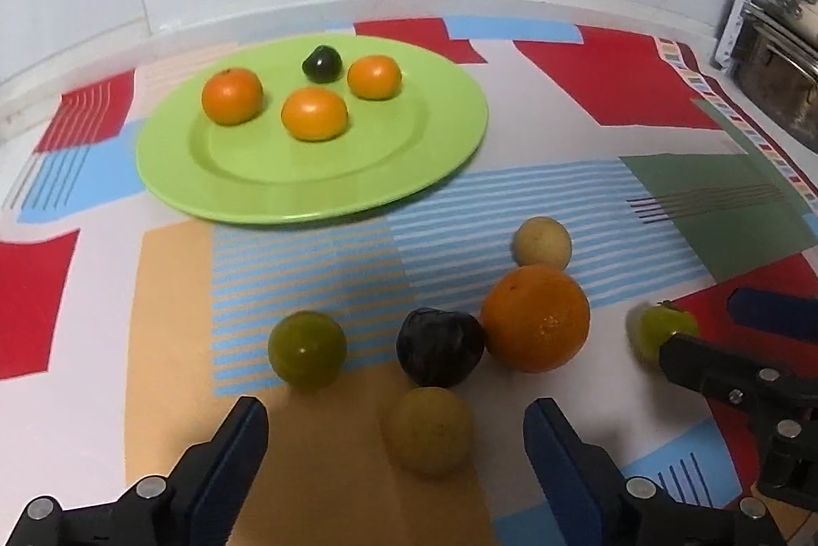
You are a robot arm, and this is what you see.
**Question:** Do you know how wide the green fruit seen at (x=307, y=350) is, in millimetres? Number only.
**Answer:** 27

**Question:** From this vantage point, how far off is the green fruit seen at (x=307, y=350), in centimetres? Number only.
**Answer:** 13.6

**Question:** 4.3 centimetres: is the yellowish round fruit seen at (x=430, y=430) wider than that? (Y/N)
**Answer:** N

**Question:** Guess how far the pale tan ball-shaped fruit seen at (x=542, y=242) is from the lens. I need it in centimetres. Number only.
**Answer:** 16.9

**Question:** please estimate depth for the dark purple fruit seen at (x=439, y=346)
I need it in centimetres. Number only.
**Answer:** 13.6

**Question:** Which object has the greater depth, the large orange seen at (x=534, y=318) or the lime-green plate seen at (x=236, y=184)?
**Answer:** lime-green plate

